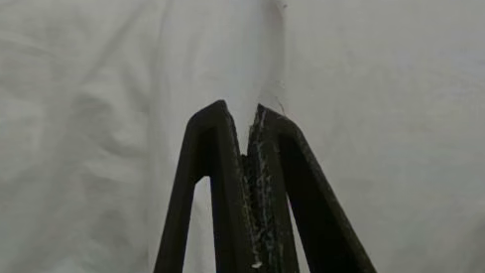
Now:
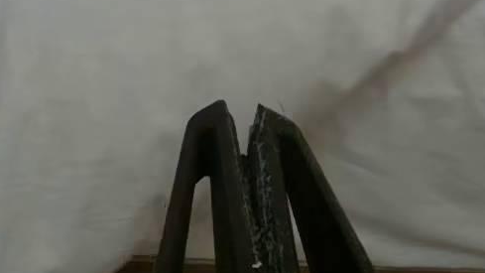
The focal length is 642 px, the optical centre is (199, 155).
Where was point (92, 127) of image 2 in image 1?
[394, 211]
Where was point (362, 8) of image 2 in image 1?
out of view
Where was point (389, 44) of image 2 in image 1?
out of view
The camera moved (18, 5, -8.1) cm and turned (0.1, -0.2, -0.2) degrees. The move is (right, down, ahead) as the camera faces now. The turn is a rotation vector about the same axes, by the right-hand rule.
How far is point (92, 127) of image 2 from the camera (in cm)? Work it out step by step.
In image 1: (394, 211)
Lens distortion: small
Corrected for the turn = (394, 211) rotated by (-0.1, 0.2, 0.2) degrees = (396, 213)
Parallax in x = 396 - 92 = 304 px
Pixels from centre = 396 - 199 = 197 px
Depth = (focal length · move right - pixels from centre · move ahead) / parallax = (642 · 18 - 197 · (-8.1)) / 304 = (11556 - (-1595.7)) / 304 = 13151.7 / 304 = 43.3 cm
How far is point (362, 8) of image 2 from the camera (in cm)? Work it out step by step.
In image 1: out of view, so can't triangulate
Depth ≈ 42.1 cm
